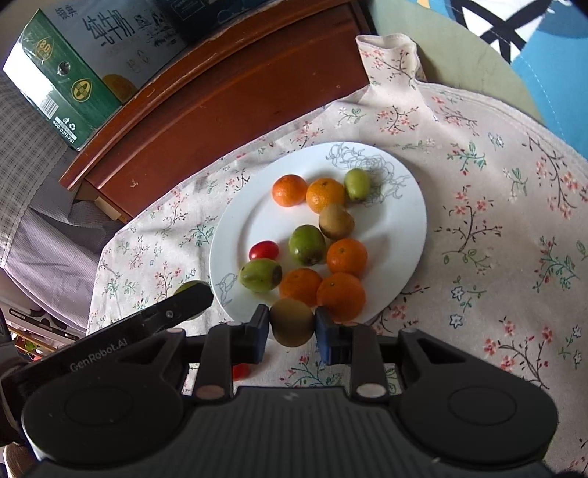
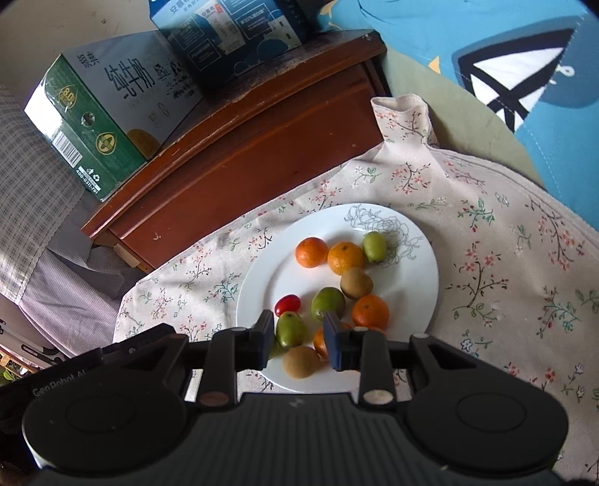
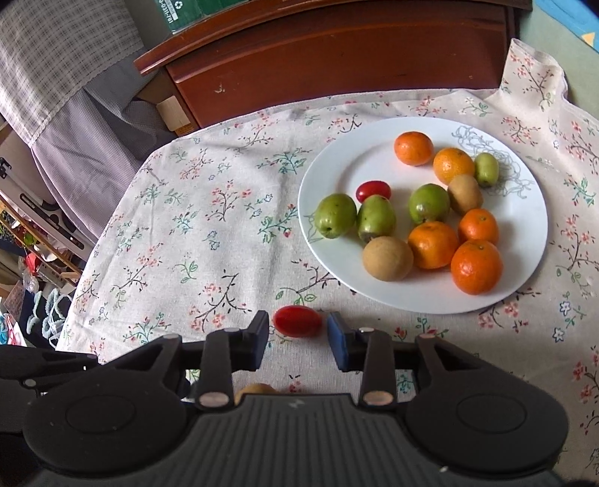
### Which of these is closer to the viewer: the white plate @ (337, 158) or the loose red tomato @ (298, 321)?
The loose red tomato

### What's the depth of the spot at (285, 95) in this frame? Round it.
Approx. 31 centimetres

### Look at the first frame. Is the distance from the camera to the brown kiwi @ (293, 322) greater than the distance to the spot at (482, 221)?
No

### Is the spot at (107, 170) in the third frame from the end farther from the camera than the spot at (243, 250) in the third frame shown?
Yes

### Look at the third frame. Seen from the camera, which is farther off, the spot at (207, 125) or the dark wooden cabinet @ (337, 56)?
The spot at (207, 125)

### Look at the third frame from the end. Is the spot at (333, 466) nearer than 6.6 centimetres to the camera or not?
Yes

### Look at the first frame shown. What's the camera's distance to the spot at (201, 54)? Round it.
Approx. 23 centimetres

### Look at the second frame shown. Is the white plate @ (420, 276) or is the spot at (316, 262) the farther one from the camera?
The spot at (316, 262)

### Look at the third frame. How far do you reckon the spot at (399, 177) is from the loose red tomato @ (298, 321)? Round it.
Approx. 15 centimetres

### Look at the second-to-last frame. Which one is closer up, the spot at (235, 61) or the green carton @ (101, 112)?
The green carton @ (101, 112)

